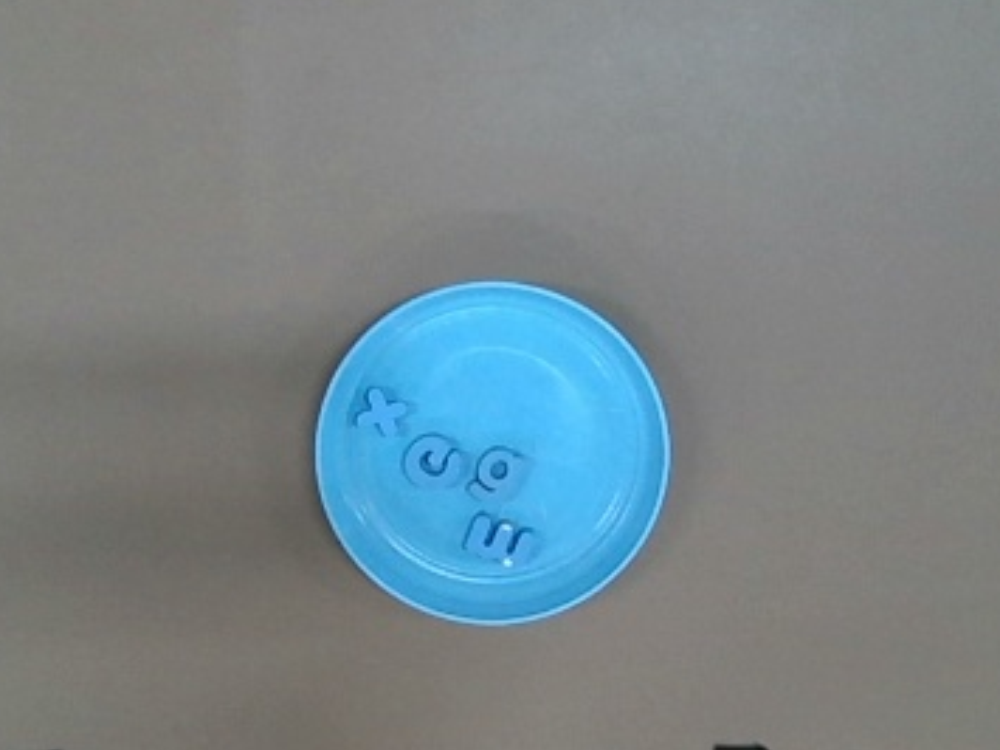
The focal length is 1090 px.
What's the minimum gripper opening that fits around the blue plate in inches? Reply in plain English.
Around 7.8 inches, I'd say.
